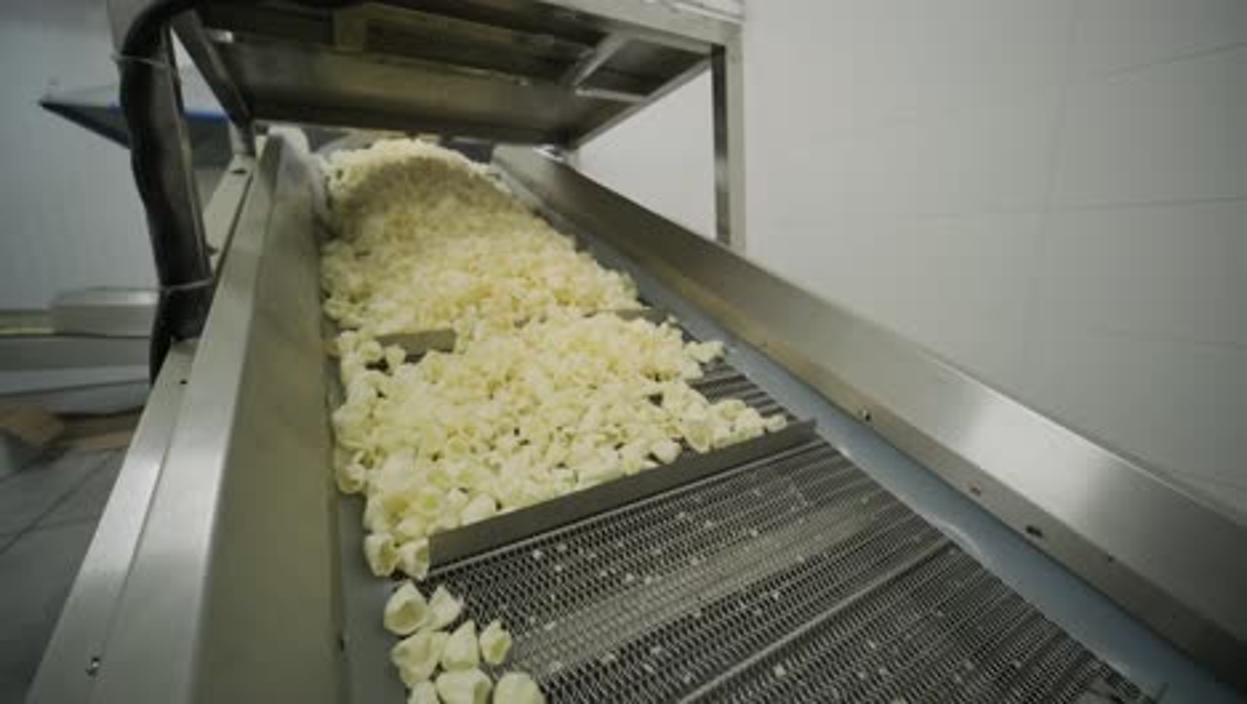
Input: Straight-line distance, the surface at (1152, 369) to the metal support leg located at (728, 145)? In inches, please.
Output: 30.8 inches.
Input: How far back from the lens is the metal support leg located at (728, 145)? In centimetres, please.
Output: 113.6 centimetres.
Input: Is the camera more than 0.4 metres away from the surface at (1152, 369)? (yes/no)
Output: Yes.
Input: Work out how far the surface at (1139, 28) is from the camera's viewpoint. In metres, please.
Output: 0.885 metres.
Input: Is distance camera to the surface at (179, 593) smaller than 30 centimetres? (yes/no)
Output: No.
